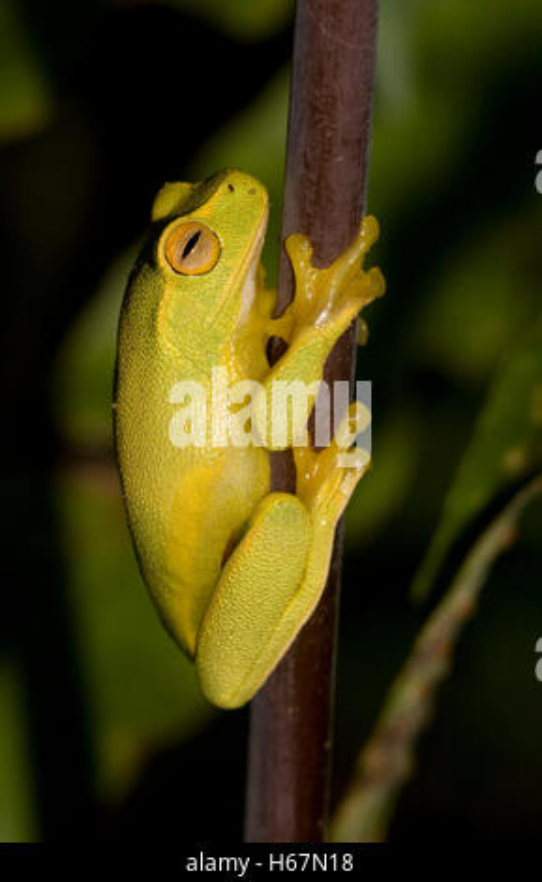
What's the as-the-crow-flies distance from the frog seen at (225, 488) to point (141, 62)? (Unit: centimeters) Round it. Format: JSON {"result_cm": 6}
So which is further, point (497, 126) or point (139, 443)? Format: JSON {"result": "point (497, 126)"}
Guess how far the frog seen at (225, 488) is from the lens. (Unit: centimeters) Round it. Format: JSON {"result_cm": 11}
